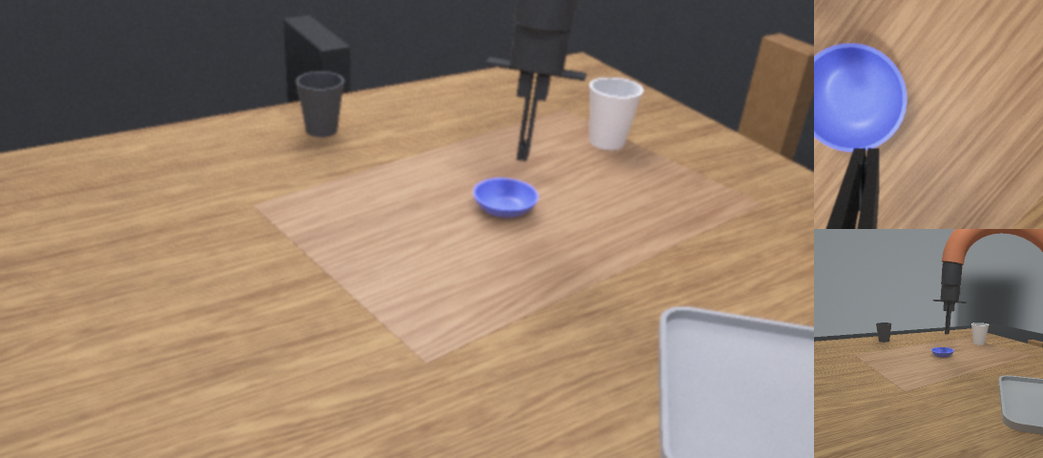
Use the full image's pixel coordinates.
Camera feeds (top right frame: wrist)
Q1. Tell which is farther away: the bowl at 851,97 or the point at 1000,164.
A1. The point at 1000,164 is further.

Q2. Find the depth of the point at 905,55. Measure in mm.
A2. I'd say 224 mm.

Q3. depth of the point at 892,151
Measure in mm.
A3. About 246 mm from the camera.

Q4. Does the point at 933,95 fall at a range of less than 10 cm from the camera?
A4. Nope

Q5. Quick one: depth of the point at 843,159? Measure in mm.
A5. The camera is 243 mm from the point at 843,159.

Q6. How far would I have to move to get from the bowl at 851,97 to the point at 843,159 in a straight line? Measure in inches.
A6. The distance is about 2.3 in.

